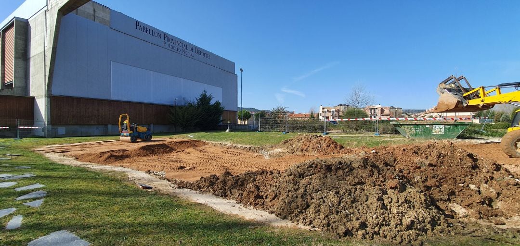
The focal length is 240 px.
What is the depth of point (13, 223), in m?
3.48
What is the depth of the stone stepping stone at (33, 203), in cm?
428.3
